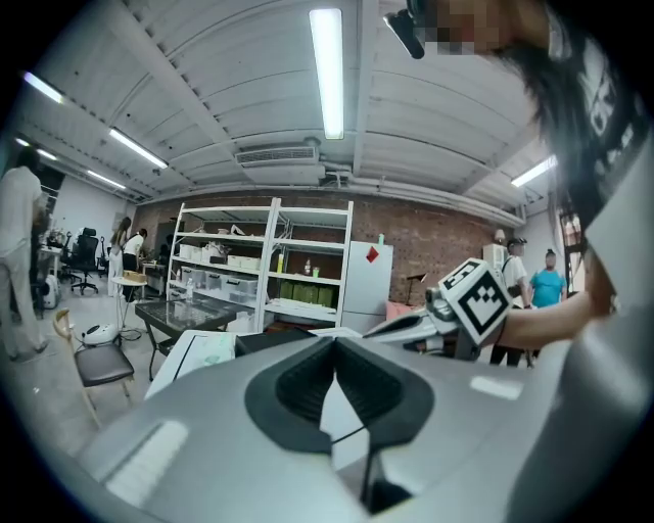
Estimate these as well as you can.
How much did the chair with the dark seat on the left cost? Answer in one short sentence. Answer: A photo can't show what the chair cost, so I can't tell.
I want to know how far the surface at 410,183 is from the box at pixel 269,343. Answer: 3.22 m
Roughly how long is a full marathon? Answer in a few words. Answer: About 42 kilometres (26 miles).
Along the optical axis, what's the offset from the box at pixel 269,343 to the surface at 410,183? Answer: 2.12 m
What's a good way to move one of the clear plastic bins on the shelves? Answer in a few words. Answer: Support it from underneath, keeping it level.
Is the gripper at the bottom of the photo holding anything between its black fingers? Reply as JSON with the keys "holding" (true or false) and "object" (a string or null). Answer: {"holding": false, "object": null}
